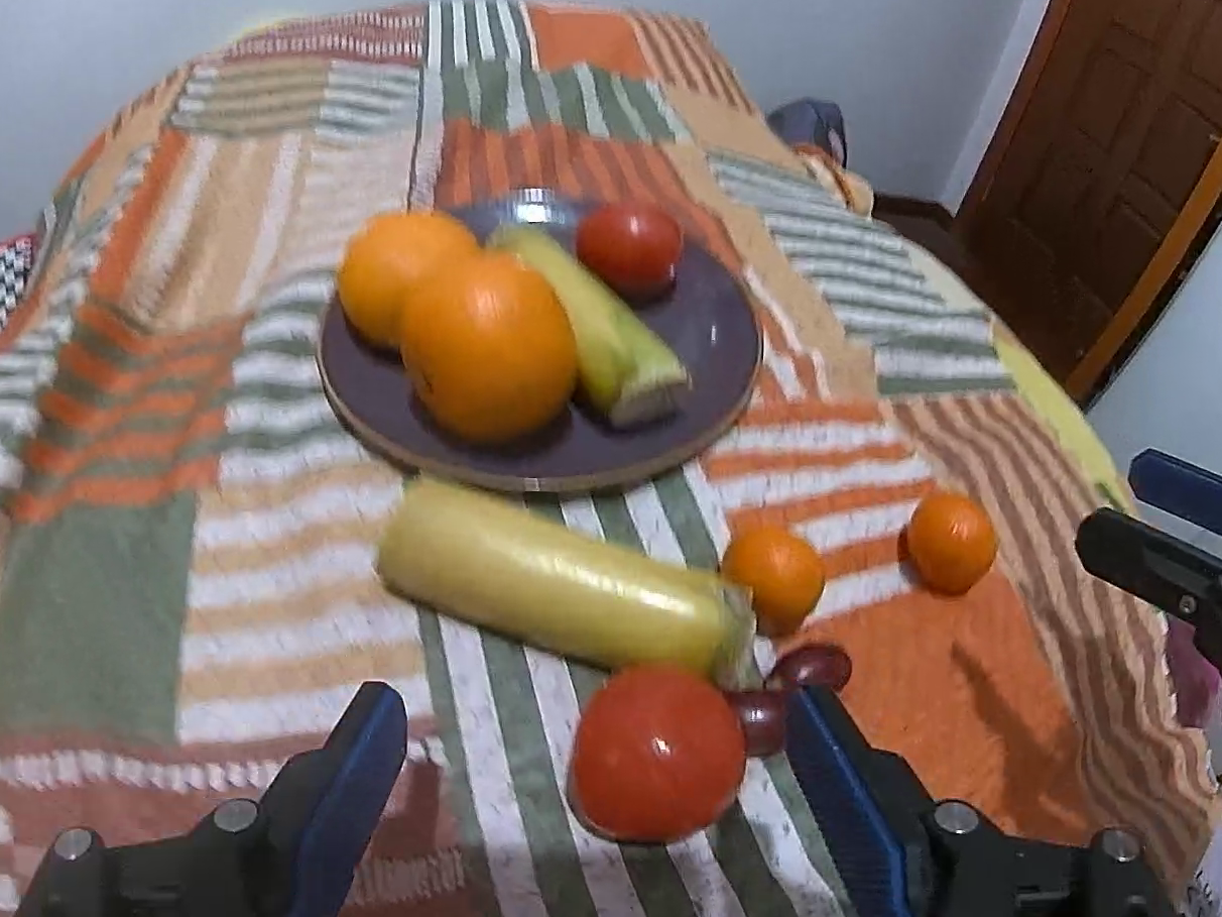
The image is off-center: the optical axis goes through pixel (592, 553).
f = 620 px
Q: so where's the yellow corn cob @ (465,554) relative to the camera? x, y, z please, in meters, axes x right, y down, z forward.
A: [-0.037, 0.007, 0.170]
